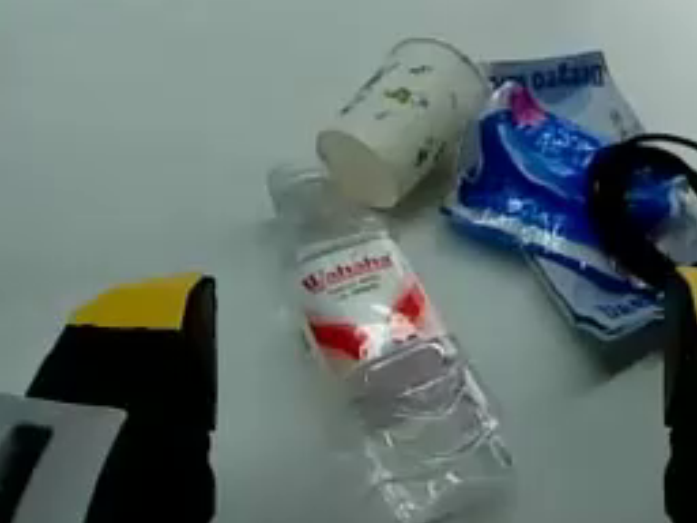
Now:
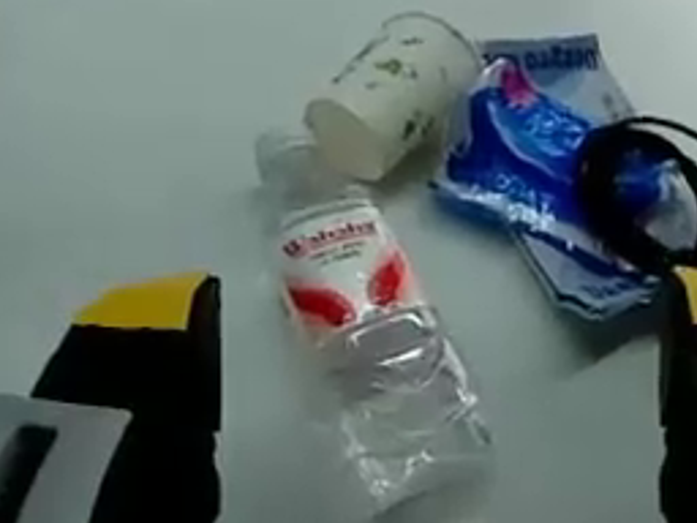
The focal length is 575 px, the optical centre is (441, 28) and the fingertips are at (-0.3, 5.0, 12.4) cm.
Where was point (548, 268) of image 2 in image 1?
[563, 289]
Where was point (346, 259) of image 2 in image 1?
[365, 292]
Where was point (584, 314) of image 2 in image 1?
[600, 335]
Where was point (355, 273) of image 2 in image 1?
[373, 306]
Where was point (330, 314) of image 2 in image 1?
[351, 347]
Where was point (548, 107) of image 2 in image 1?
[557, 126]
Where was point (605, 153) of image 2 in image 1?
[616, 171]
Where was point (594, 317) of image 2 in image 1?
[611, 337]
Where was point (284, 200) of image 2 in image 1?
[299, 232]
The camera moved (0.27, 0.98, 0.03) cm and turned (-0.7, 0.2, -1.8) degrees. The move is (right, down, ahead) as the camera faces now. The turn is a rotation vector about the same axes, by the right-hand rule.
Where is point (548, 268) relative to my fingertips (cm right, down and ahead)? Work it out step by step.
Match in image 1: (563, 289)
Lens distortion: too large to triangulate
Depth ≈ 26.5 cm
Right of the camera ≈ 5.3 cm
Down from the camera ≈ 12.0 cm
Offset = (right, down, depth) - fingertips = (5.3, 12.0, 26.5) - (-0.3, 5.0, 12.4) = (5.6, 7.0, 14.1) cm
Between the fingers? no
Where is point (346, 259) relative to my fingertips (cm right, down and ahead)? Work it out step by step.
Match in image 1: (365, 292)
Lens distortion: too large to triangulate
Depth ≈ 19.9 cm
Right of the camera ≈ -3.5 cm
Down from the camera ≈ 8.6 cm
Offset = (right, down, depth) - fingertips = (-3.5, 8.6, 19.9) - (-0.3, 5.0, 12.4) = (-3.2, 3.6, 7.5) cm
Between the fingers? no
